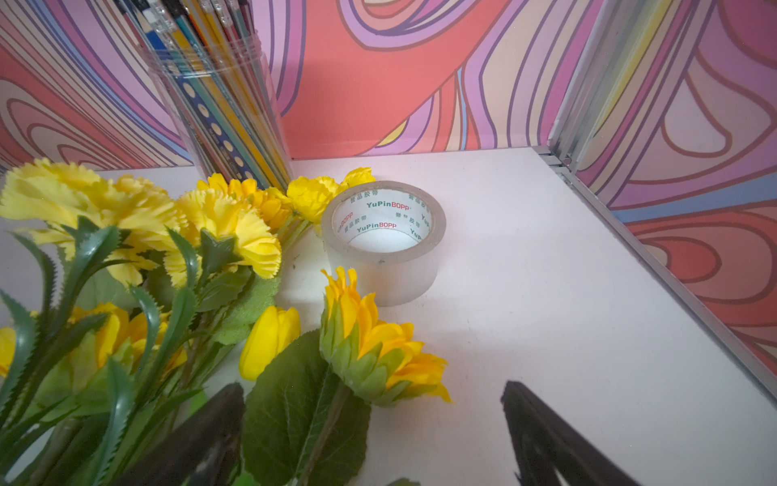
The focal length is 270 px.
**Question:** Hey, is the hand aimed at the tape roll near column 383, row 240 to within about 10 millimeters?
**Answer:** nope

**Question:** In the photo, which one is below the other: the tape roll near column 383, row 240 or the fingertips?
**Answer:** the fingertips

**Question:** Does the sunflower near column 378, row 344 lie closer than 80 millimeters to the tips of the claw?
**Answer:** yep

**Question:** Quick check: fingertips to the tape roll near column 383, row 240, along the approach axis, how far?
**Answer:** ~6.8 inches

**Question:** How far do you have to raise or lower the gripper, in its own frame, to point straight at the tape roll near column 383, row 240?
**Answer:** down: 1.1 inches

